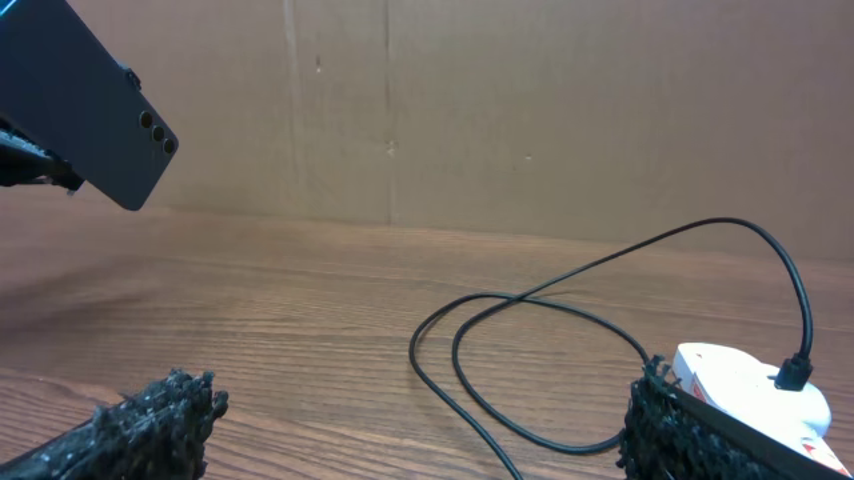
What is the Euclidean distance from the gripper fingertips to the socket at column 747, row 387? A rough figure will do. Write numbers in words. twenty-eight centimetres
